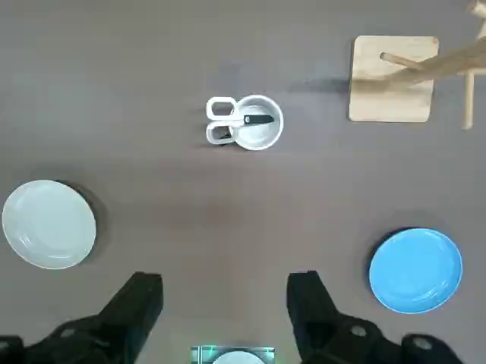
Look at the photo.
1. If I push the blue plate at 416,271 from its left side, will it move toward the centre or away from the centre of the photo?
away from the centre
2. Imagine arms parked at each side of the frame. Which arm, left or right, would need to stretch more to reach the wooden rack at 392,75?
left
